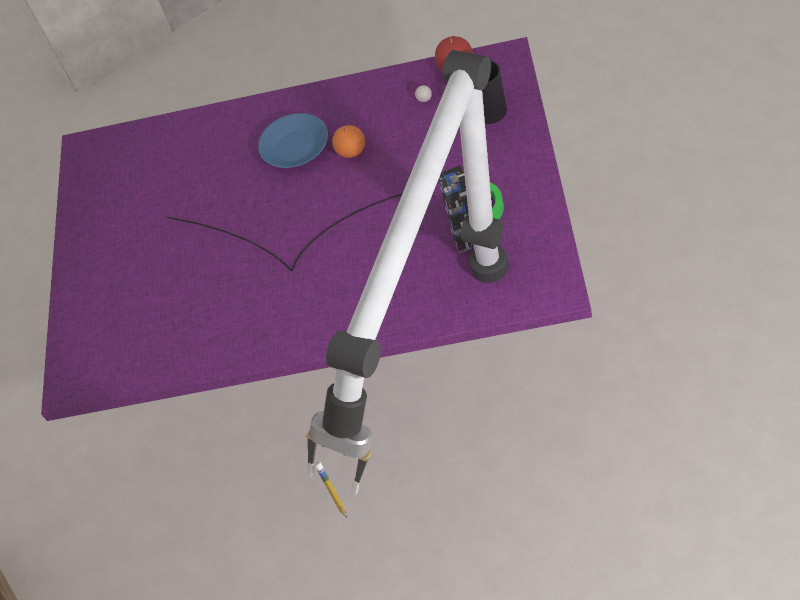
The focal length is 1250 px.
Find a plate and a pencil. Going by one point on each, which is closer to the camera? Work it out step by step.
Plate: at (293, 140), depth ≈ 251.2 cm
Pencil: at (330, 488), depth ≈ 185.1 cm
Depths: 185.1 < 251.2
Closer to the camera: pencil
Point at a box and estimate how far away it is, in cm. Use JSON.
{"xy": [455, 203], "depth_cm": 216.8}
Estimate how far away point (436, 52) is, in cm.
250.5
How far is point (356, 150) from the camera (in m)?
2.43
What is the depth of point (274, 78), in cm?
371.8
